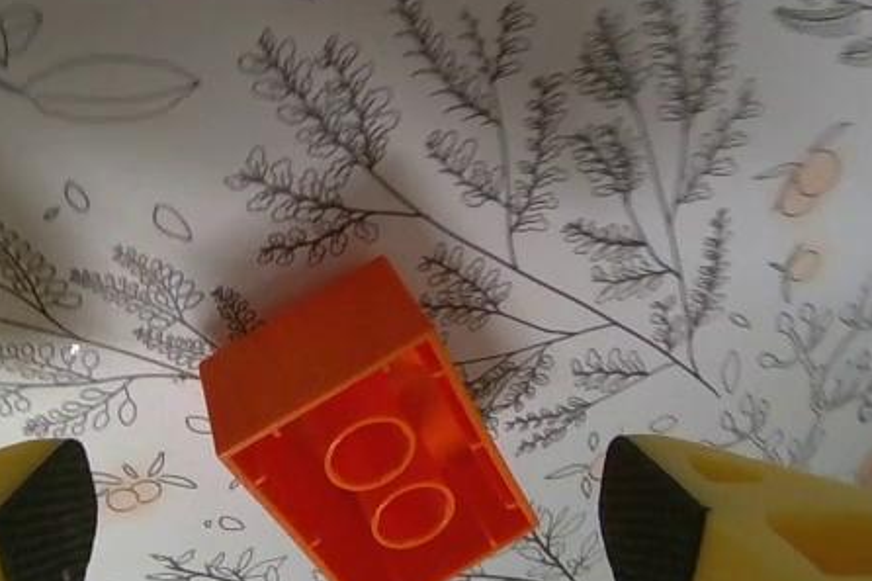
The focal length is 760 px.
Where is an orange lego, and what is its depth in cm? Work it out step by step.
Location: (364, 437)
Endpoints: (264, 506), (464, 384)
Apparent size = √((464 − 264)² + (506 − 384)²) = 234 px
Physical size ≈ 3.1 cm
Depth = focal length × physical size ÷ apparent size = 760 × 3.1 ÷ 234 = 10.1 cm
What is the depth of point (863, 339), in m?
0.16
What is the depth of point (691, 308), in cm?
14.2
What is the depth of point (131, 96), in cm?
9.6
